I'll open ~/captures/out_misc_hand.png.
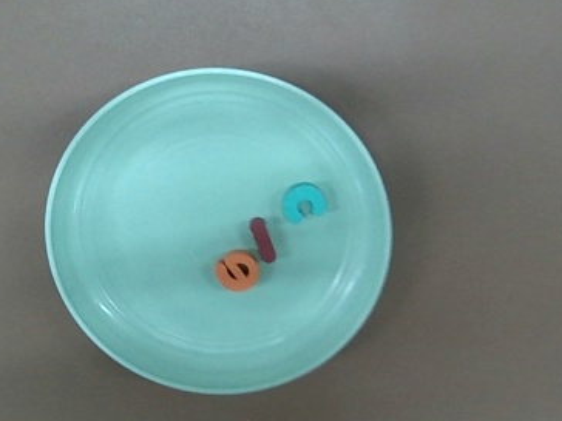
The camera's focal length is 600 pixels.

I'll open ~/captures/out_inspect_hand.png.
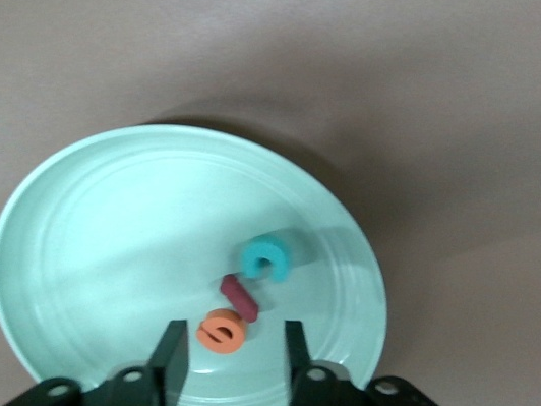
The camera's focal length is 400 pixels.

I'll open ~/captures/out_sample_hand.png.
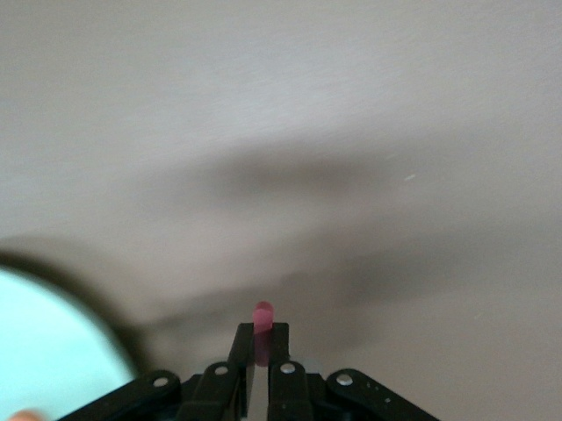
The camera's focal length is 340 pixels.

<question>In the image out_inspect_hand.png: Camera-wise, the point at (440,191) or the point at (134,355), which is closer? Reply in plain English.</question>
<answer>That's the point at (440,191).</answer>
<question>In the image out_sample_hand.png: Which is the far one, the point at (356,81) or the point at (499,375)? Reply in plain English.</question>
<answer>The point at (499,375), by depth.</answer>
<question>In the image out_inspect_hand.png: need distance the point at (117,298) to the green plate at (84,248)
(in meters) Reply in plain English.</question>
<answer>0.033 m</answer>
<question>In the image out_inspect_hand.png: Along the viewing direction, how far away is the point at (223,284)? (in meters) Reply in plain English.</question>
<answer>About 0.202 m from the camera.</answer>
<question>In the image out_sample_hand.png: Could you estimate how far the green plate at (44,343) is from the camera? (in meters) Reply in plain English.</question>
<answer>0.199 m, roughly.</answer>
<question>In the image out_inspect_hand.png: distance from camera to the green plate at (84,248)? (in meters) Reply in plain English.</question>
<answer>0.205 m from the camera.</answer>
